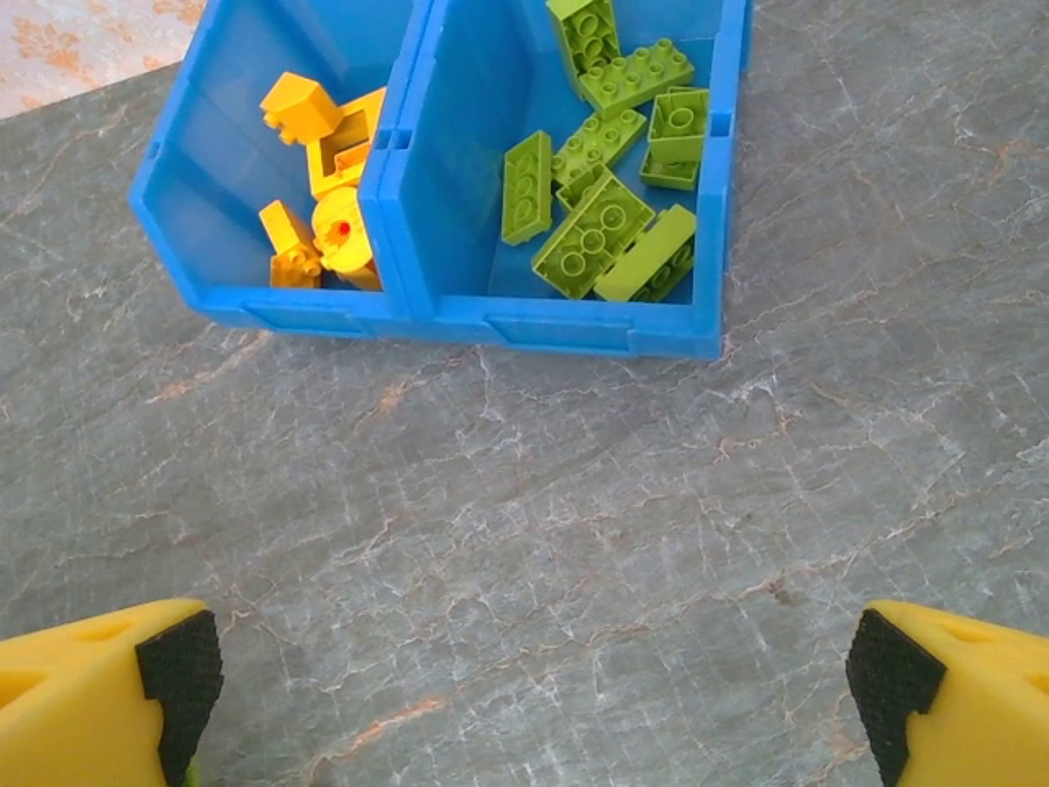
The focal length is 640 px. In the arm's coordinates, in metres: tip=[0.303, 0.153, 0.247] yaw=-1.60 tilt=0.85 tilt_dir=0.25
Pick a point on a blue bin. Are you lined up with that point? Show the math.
Blue bin: pixel (476, 72)
Spot straight below the gripper: (680, 622)
Offset right in the picture ≈ -0.079 m
Offset up in the picture ≈ 0.285 m
Picture right, in the arm's axes = (cos(yaw), sin(yaw)) = (cos(-1.60), sin(-1.60)) = (-0.029, -1.000)
Picture up, in the arm's axes = (-sin(yaw), cos(yaw)) = (1.000, -0.029)
Move = offset right × picture right + offset up × picture up = -0.079 × (-0.029, -1.000) + 0.285 × (1.000, -0.029) = (0.287, 0.071) m
Target = tip + move = (0.303, 0.153) + (0.287, 0.071) = (0.590, 0.224) m
Distance to move = √(0.287² + 0.071²) = 0.296 m
Lined up (within 0.02 m)? 0.296 ≥ 0.02, so no
